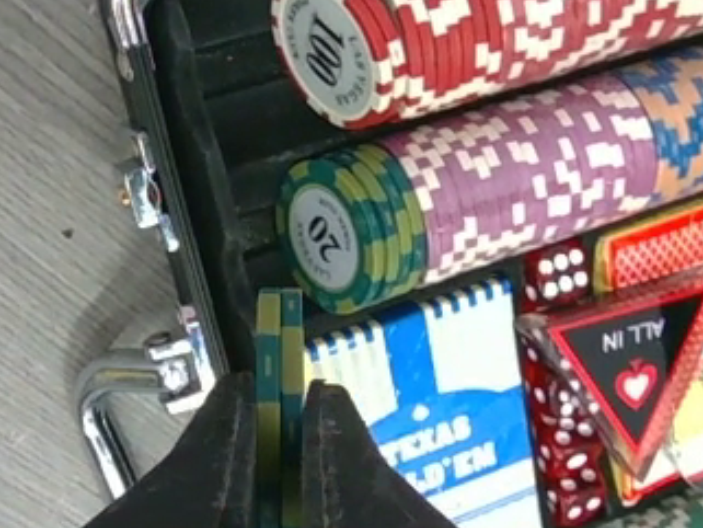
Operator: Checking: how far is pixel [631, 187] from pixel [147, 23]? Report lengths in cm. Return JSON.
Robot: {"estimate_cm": 12.9}
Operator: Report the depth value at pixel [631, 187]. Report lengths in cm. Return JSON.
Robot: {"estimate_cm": 24.9}
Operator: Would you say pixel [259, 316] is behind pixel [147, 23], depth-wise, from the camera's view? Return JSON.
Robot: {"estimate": false}
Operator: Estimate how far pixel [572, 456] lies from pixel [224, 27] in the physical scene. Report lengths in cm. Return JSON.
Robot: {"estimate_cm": 16.4}
